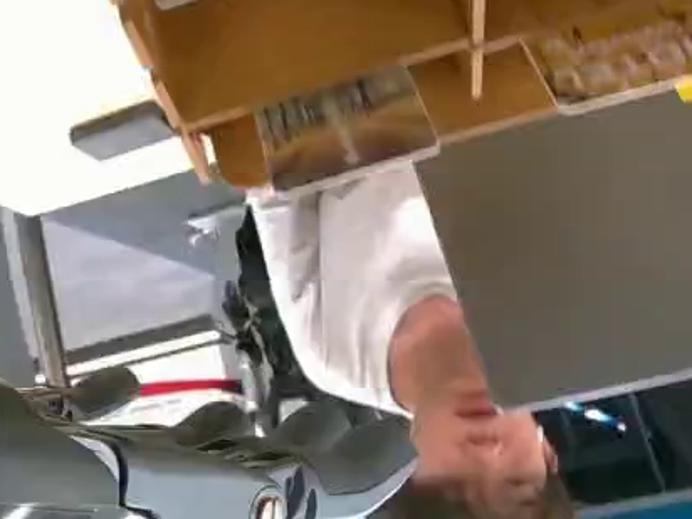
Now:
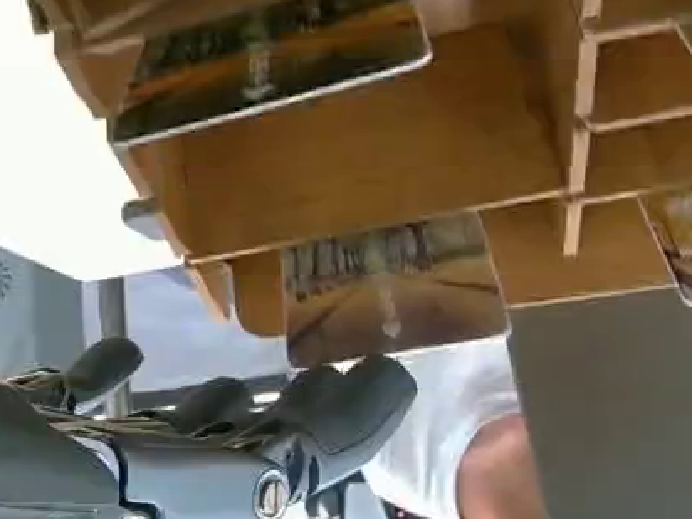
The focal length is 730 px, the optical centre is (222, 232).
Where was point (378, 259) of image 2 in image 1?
[333, 109]
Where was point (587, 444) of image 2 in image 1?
[497, 271]
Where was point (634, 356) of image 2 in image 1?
[528, 199]
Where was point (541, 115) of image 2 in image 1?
out of view
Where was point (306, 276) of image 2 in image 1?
[278, 128]
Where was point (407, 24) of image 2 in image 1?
out of view
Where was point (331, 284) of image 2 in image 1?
[300, 131]
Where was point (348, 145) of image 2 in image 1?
[301, 22]
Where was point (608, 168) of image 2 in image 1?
[500, 23]
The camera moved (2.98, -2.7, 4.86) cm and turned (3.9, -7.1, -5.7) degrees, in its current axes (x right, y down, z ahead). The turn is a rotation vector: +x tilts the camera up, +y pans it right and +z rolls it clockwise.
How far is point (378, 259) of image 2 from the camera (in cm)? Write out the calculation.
Same point in image 1: (333, 109)
Lens distortion: small
Without the rotation = (333, 109) rotated by (-3.9, 7.1, 5.7) degrees = (436, 173)
Parallax in y = 173 - 259 = -86 px
Pixels from centre = 173 - 232 = -59 px
Depth = (focal length · move down - pixels from centre · move ahead) / parallax = (730 · (-2.7) - (-59) · 4.86) / (-86) = (-1971 - (-286.74)) / (-86) = -1684.26 / (-86) = 19.6 cm
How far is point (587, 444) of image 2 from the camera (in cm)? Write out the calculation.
Same point in image 1: (497, 271)
Lens distortion: small
Without the rotation = (497, 271) rotated by (-3.9, 7.1, 5.7) degrees = (600, 358)
Parallax in y = 358 - 444 = -86 px
Pixels from centre = 358 - 232 = 126 px
Depth = (focal length · move down - pixels from centre · move ahead) / parallax = (730 · (-2.7) - 126 · 4.86) / (-86) = (-1971 - 612.36) / (-86) = -2583.36 / (-86) = 30.0 cm
